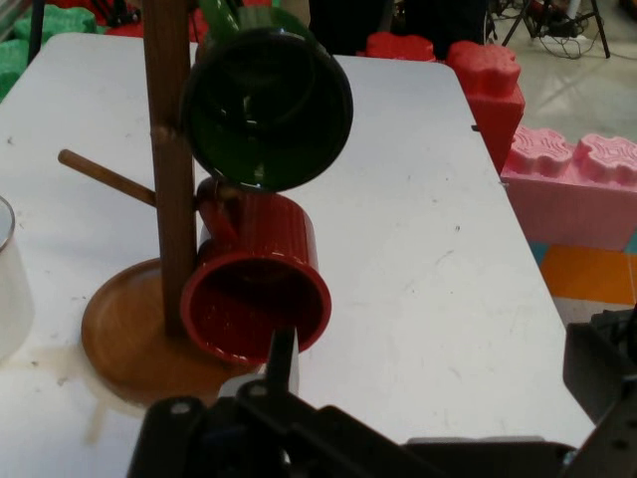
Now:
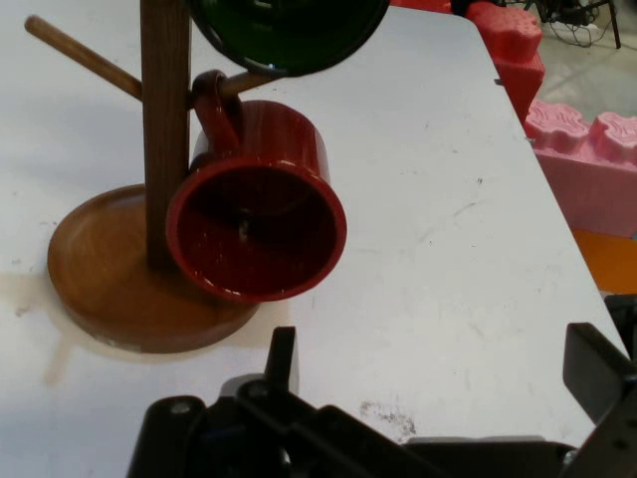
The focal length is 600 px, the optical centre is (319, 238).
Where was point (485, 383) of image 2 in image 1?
[462, 421]
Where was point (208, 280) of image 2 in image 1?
[219, 348]
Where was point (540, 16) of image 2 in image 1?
[529, 31]
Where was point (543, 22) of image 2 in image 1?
[533, 37]
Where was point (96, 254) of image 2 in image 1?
[121, 327]
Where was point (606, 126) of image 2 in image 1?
[590, 148]
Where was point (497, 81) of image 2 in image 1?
[474, 127]
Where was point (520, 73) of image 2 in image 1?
[501, 107]
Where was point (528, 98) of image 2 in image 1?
[509, 131]
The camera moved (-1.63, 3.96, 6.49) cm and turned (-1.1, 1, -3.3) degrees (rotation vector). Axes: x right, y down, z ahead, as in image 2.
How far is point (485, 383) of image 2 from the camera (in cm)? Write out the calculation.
In image 1: (462, 421)
Lens distortion: small
Without the rotation = (462, 421) rotated by (1.1, -1, 3.3) degrees = (440, 415)
Disparity in x = 440 - 485 = -45 px
Pixels from centre = 440 - 319 = 121 px
Depth = (focal length * move right - pixels from centre * move ahead) / disparity = (600 * (-1.63) - 121 * 6.49) / (-45) = (-978 - 785.29) / (-45) = -1763.29 / (-45) = 39.2 cm
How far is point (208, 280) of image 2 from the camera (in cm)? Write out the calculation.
In image 1: (219, 348)
Lens distortion: small
Without the rotation = (219, 348) rotated by (1.1, -1, 3.3) degrees = (203, 330)
Disparity in y = 330 - 280 = 50 px
Pixels from centre = 330 - 238 = 92 px
Depth = (focal length * move down - pixels from centre * move ahead) / disparity = (600 * 3.96 - 92 * 6.49) / 50 = (2376 - 597.08) / 50 = 1778.92 / 50 = 35.6 cm
